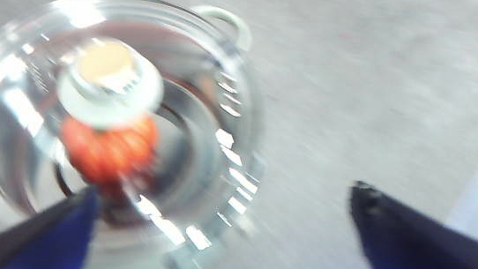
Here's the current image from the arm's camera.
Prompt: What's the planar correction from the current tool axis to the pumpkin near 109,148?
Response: left: 91 millimeters, down: 63 millimeters

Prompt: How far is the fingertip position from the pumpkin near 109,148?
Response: 204 millimeters

